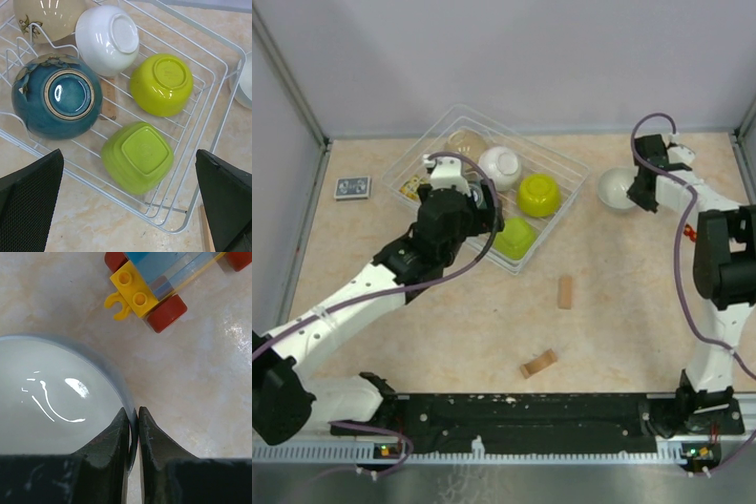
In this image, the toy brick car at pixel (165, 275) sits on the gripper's right.
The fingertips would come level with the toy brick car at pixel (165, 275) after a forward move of 2 in.
